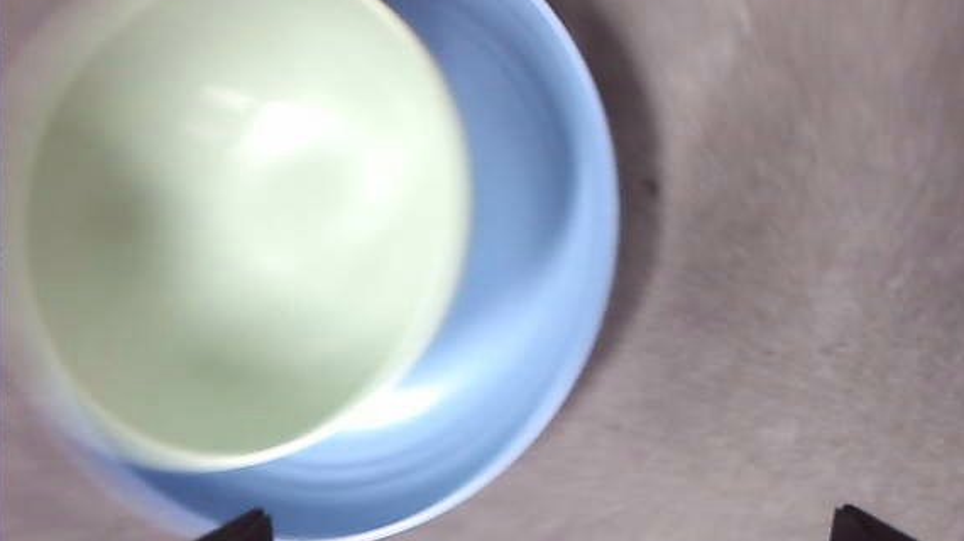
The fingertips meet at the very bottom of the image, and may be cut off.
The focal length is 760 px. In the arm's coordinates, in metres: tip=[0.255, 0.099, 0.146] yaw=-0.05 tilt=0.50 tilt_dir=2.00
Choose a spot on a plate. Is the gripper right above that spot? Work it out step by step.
Plate: at (520, 232)
Going straight down, the gripper lands at: (646, 469)
Gap right in the image ≈ -0.040 m
Gap up in the image ≈ 0.076 m
Image right, in the arm's axes = (cos(yaw), sin(yaw)) = (cos(-0.05), sin(-0.05)) = (0.999, -0.050)
Image up, in the arm's axes = (-sin(yaw), cos(yaw)) = (0.050, 0.999)
Move = gap right · image right + gap up · image up = -0.040 · (0.999, -0.050) + 0.076 · (0.050, 0.999) = (-0.036, 0.078) m
New position = tip + move = (0.255, 0.099) + (-0.036, 0.078) = (0.219, 0.177) m
Length of the move = √((-0.036)² + 0.078²) = 0.086 m
Lined up (within 0.02 m)? 0.086 ≥ 0.02, so no
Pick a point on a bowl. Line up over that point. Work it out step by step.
Bowl: at (235, 198)
Going straight down, the gripper lands at: (646, 469)
Gap right in the image ≈ -0.138 m
Gap up in the image ≈ 0.089 m
Image right, in the arm's axes = (cos(yaw), sin(yaw)) = (cos(-0.05), sin(-0.05)) = (0.999, -0.050)
Image up, in the arm's axes = (-sin(yaw), cos(yaw)) = (0.050, 0.999)
Move = gap right · image right + gap up · image up = -0.138 · (0.999, -0.050) + 0.089 · (0.050, 0.999) = (-0.133, 0.096) m
New position = tip + move = (0.255, 0.099) + (-0.133, 0.096) = (0.122, 0.195) m
Length of the move = √((-0.133)² + 0.096²) = 0.164 m
Lined up before the move (within 0.02 m)? 0.164 ≥ 0.02, so no
